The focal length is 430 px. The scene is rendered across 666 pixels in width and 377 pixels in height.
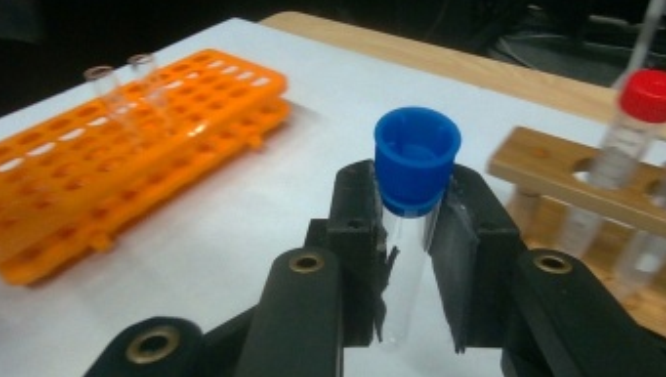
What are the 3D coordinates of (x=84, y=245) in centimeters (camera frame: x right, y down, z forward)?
(-16.3, 3.7, 29.1)

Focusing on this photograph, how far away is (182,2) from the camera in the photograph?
1.19 meters

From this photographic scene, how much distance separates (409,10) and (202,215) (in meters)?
1.42

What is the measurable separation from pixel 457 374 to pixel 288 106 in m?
0.26

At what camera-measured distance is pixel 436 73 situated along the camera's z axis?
0.47m

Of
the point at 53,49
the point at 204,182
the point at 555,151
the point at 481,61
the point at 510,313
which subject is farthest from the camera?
the point at 53,49

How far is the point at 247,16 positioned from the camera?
1.39m

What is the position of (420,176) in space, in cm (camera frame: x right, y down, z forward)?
(1.5, -0.2, 7.0)

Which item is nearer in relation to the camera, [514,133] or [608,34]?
[514,133]

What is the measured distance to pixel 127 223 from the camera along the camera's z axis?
324 millimetres

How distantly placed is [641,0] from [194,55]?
1.96m

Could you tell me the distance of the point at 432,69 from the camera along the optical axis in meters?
0.48

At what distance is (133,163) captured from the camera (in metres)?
0.30

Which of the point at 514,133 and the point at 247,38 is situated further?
the point at 247,38

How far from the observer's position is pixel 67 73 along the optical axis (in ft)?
3.31

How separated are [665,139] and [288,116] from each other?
33.4 centimetres

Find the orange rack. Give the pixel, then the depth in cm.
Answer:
(116, 155), 30.8 cm

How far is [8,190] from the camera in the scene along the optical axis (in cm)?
29.4
